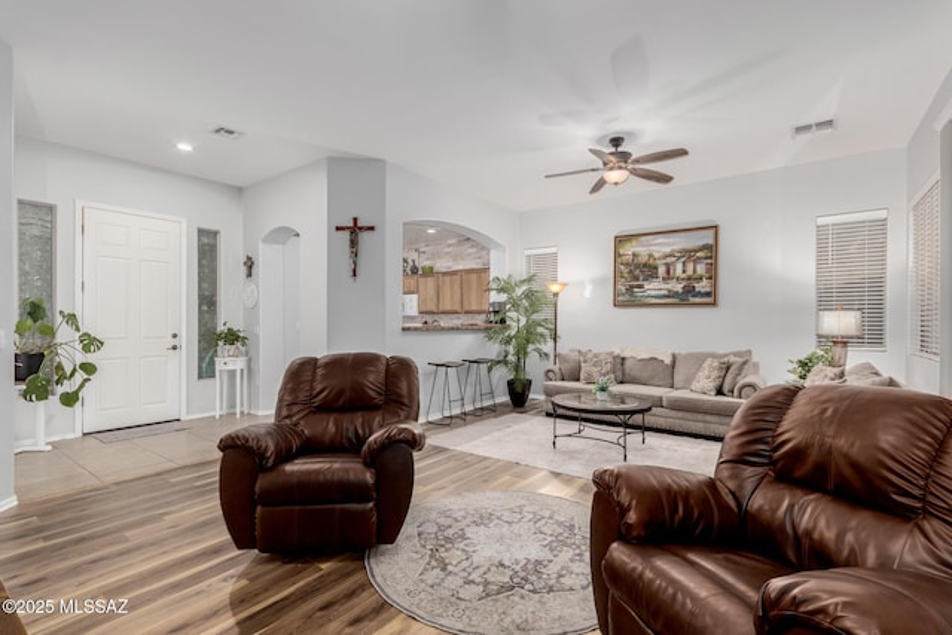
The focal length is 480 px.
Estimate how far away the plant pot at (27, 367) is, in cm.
387.3
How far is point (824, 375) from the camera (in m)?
4.137
